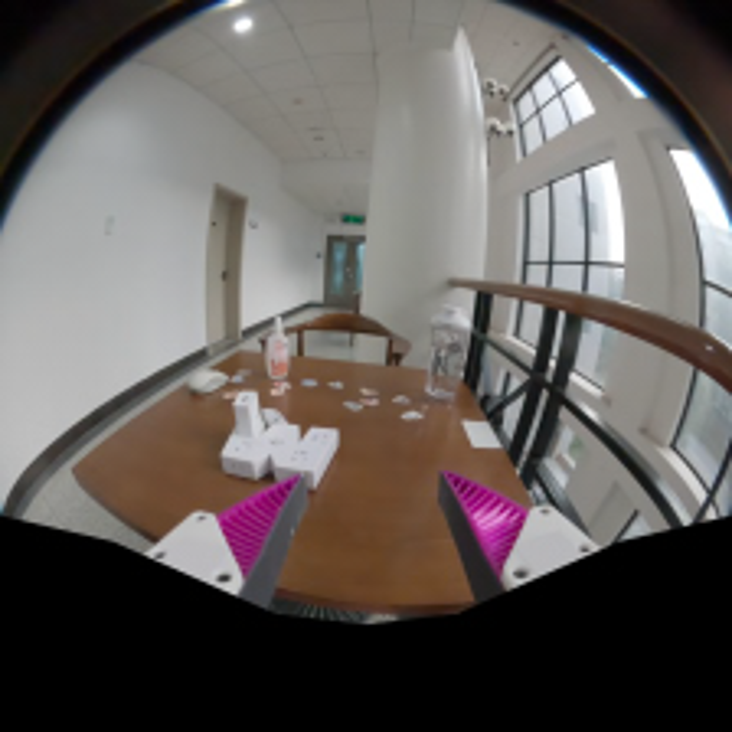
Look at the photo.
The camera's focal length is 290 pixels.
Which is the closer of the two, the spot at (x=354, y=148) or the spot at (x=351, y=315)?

Should be the spot at (x=351, y=315).

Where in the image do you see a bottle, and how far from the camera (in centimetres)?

(x=279, y=354), 65 cm

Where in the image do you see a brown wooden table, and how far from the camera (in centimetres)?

(x=367, y=491), 34 cm

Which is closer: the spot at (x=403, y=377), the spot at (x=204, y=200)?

That would be the spot at (x=403, y=377).

